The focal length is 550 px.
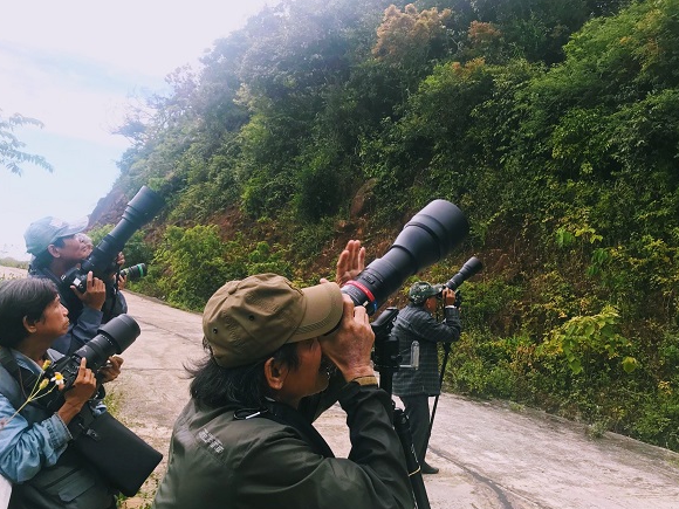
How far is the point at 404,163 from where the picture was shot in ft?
37.6

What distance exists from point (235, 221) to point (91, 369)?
46.1 ft

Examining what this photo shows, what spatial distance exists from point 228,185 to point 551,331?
1235cm

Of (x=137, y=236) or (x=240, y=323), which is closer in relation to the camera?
(x=240, y=323)

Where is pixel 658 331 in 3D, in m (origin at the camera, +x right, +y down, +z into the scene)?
(3.54, 0.86, 6.11)

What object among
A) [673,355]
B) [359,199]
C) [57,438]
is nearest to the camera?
[57,438]

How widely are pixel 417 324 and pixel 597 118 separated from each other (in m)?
5.42

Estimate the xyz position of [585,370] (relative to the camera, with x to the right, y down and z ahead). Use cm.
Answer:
(275, 129, 615)

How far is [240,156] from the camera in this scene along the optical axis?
57.3 feet

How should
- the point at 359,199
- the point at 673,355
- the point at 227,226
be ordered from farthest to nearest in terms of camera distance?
the point at 227,226 → the point at 359,199 → the point at 673,355

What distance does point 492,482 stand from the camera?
3930 mm

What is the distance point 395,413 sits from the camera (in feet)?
4.82

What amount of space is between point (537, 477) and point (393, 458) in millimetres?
3396

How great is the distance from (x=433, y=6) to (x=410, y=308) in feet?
33.6

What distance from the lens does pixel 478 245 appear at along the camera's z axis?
9019mm

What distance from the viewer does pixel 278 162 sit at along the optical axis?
50.0ft

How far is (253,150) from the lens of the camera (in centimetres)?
1596

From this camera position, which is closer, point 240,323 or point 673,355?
point 240,323

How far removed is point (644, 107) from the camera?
6.83 meters

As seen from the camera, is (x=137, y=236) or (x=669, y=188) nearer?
(x=669, y=188)

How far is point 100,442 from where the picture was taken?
1840 millimetres

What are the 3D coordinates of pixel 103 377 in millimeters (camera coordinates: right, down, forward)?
(-853, 445, 2018)

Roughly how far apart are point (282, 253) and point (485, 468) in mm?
9336
